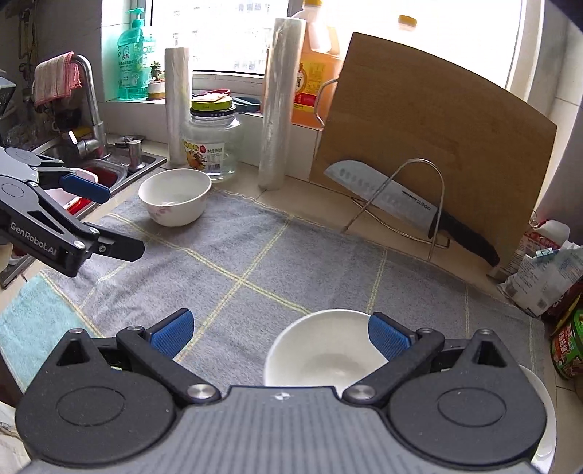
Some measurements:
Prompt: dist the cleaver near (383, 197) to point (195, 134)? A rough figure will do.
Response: 0.32 m.

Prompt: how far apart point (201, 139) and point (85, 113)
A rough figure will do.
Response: 0.62 m.

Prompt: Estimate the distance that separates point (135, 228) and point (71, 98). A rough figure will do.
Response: 0.74 m.

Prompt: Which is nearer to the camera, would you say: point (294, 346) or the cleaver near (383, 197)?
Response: Point (294, 346).

